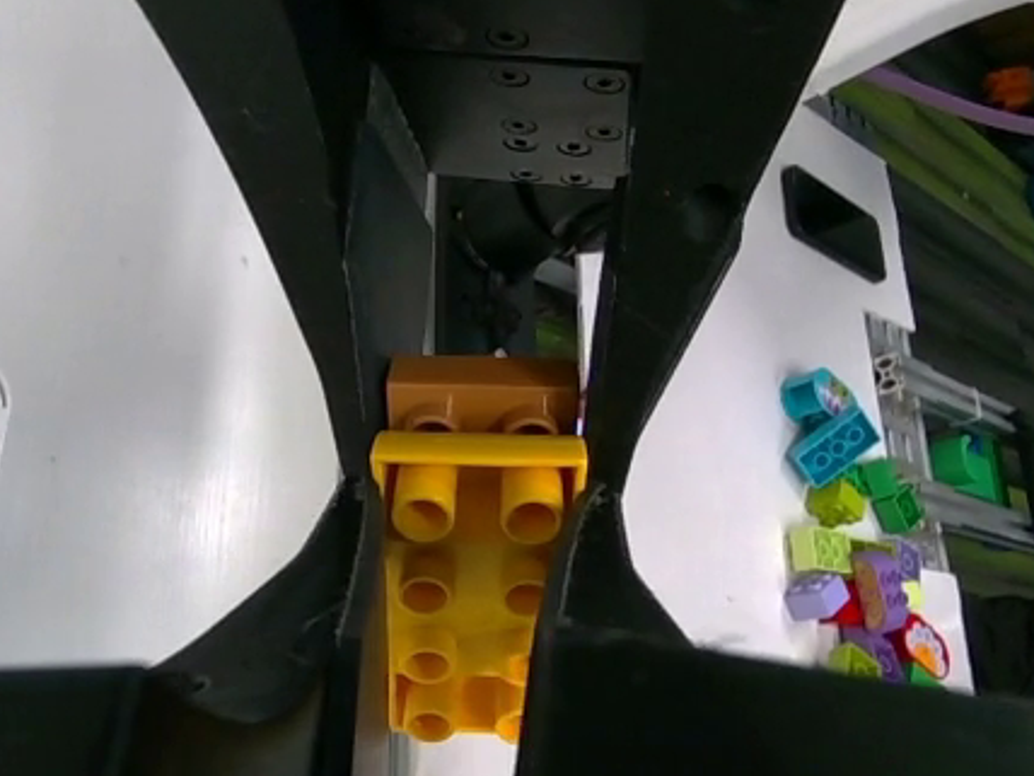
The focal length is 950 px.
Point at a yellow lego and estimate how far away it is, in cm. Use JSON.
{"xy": [474, 591], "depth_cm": 10.0}
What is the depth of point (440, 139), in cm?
17.6
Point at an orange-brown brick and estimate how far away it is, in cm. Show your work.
Position in the image: (481, 392)
Edge pixels: (387, 392), (575, 396)
Apparent size = sqrt((575 - 387)**2 + (396 - 392)**2) = 188 px
Actual size ~ 3.1 cm
Distance = focal length * actual size / apparent size = 950 * 3.1 / 188 = 15.7 cm
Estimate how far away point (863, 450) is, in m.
0.737
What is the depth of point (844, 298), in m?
0.881
